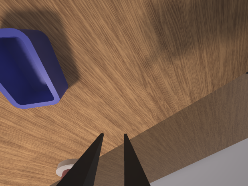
The distance from the camera to the tray at (24, 71) is 16.3 cm.
Measured in 3D, the distance from the point at (129, 8) to the tray at (24, 71) is 19.9 cm.
In the comparison between the point at (56, 66) and the point at (224, 36), the closer to the camera is the point at (56, 66).
